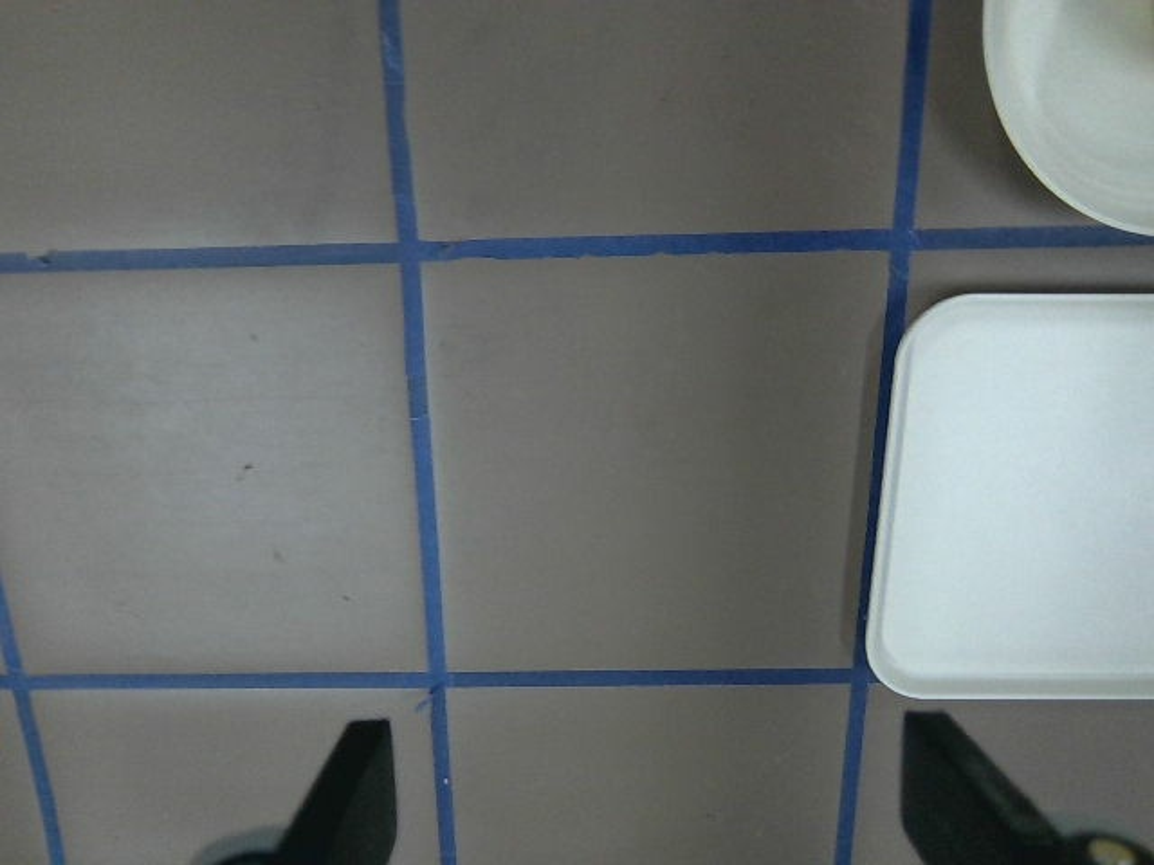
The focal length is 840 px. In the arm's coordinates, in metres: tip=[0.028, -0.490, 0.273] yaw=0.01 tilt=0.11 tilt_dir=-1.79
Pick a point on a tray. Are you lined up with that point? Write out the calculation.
Tray: at (1028, 487)
Where the gripper would land: (618, 424)
Error right in the image ≈ 0.213 m
Error up in the image ≈ -0.038 m
Image right, in the arm's axes = (cos(yaw), sin(yaw)) = (cos(0.01), sin(0.01)) = (1.000, 0.010)
Image up, in the arm's axes = (-sin(yaw), cos(yaw)) = (-0.010, 1.000)
Move = error right · image right + error up · image up = 0.213 · (1.000, 0.010) + (-0.038) · (-0.010, 1.000) = (0.213, -0.036) m
Goal = tip + move = (0.028, -0.490) + (0.213, -0.036) = (0.241, -0.526) m
Distance to move = √(0.213² + (-0.036)²) = 0.216 m
Lined up (within 0.02 m)? 0.216 ≥ 0.02, so no
